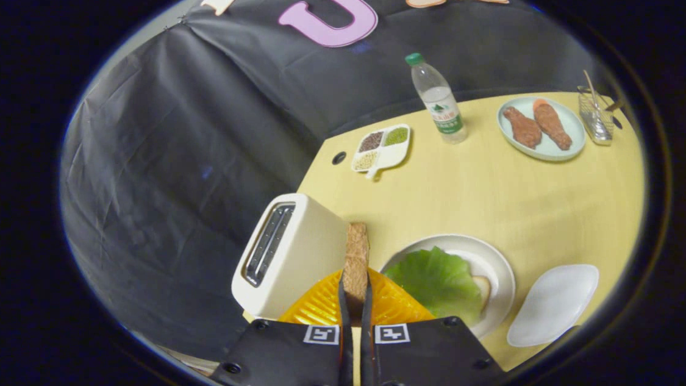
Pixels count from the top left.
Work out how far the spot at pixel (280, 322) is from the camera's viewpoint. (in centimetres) Approximately 6.5 cm.
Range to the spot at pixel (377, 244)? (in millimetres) Estimated at 347 mm.
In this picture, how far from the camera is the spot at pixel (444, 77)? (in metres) Depth: 0.413 m.
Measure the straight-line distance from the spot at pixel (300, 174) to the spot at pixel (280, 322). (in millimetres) That's roughly 834 mm.
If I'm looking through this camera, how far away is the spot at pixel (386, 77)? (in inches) Its depth is about 19.8 in.
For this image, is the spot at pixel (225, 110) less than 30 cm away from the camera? no
